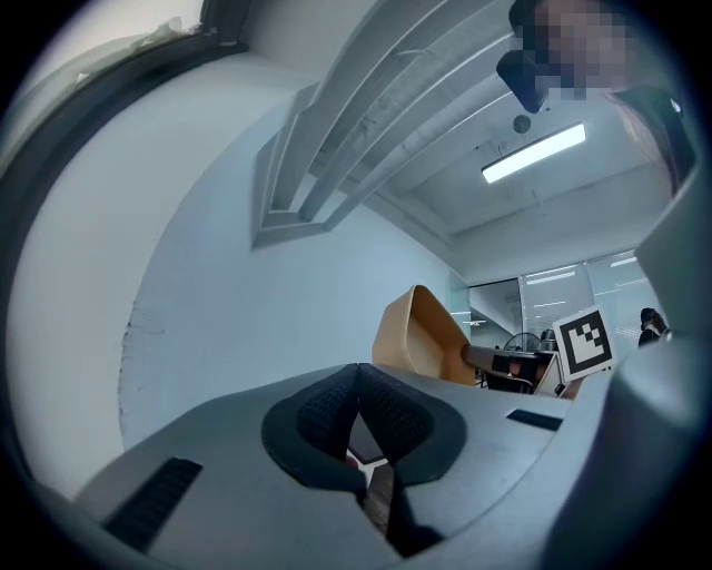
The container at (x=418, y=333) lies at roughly 20 centimetres from the camera.
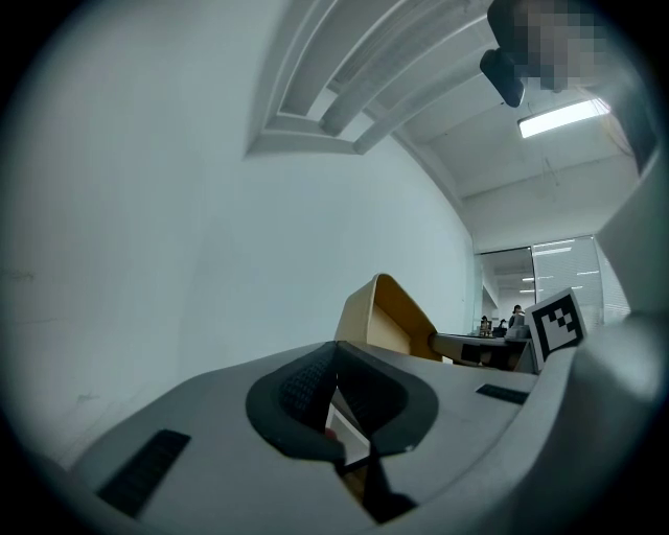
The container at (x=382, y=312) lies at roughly 19 centimetres from the camera.
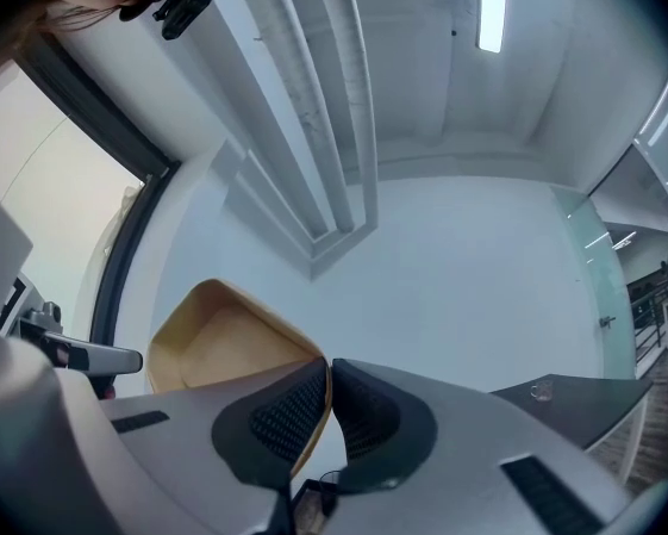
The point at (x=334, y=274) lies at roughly 150 centimetres from the camera.
